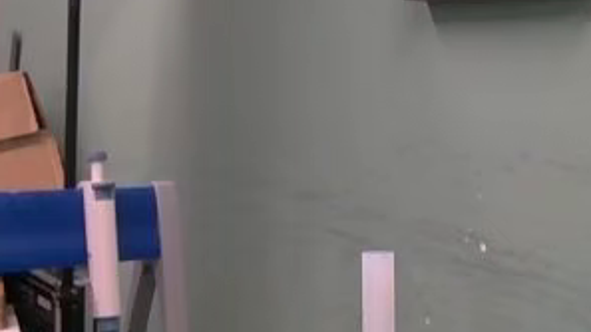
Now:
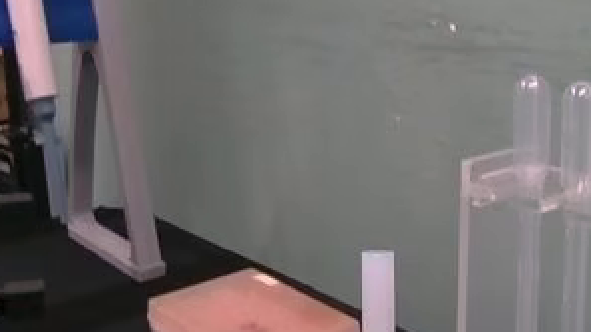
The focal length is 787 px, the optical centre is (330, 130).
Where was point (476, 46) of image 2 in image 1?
[504, 270]
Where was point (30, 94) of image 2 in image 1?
[97, 313]
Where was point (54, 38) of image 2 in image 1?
[123, 258]
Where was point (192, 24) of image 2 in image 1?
[239, 200]
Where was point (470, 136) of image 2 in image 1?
out of view
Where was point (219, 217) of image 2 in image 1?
out of view
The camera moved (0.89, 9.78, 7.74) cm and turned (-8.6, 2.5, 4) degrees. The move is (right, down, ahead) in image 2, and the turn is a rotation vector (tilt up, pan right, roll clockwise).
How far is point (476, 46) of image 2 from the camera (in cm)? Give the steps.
Same point in image 1: (504, 270)
Lens distortion: small
Corrected for the turn = (504, 270) rotated by (8.6, -2.5, -4) degrees = (471, 139)
Shift in y = 139 − 46 = 93 px
Pixels from centre = 139 − 130 = 9 px
Depth = (focal length × move down − pixels from centre × move ahead) ÷ shift = (787 × 9.78 − 9 × 7.74) ÷ 93 = (7696.86 − 69.66) ÷ 93 = 7627.2 ÷ 93 = 82.0 cm
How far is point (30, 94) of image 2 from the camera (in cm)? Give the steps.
Same point in image 1: (97, 313)
Lens distortion: small
Corrected for the turn = (97, 313) rotated by (8.6, -2.5, -4) degrees = (75, 210)
Shift in y = 210 − 94 = 116 px
Pixels from centre = 210 − 130 = 80 px
Depth = (focal length × move down − pixels from centre × move ahead) ÷ shift = (787 × 9.78 − 80 × 7.74) ÷ 116 = (7696.86 − 619.2) ÷ 116 = 7077.66 ÷ 116 = 61.0 cm
